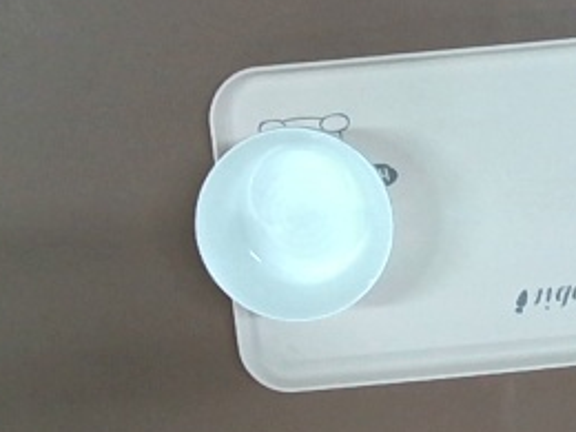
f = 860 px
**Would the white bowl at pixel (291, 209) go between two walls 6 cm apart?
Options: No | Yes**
No

